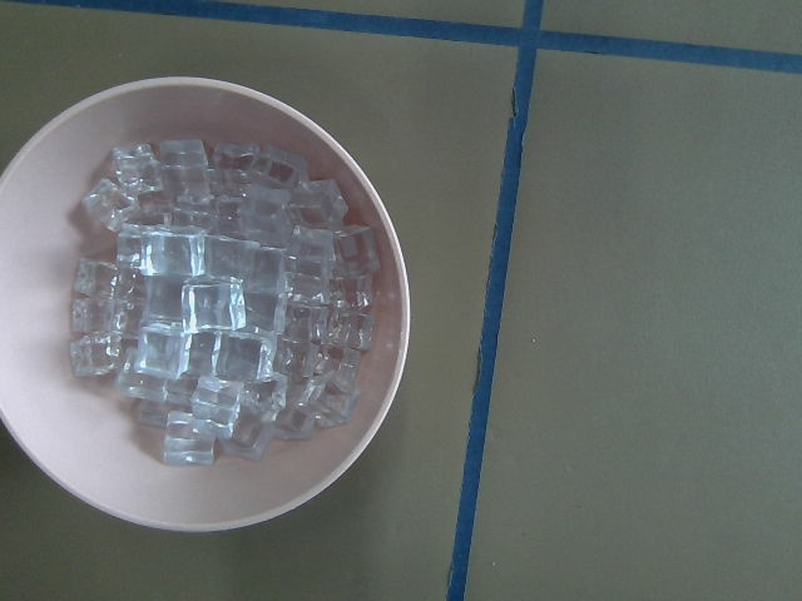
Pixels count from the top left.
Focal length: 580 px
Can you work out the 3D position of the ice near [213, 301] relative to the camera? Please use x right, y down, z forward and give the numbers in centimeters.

(-9.7, 0.1, 29.7)

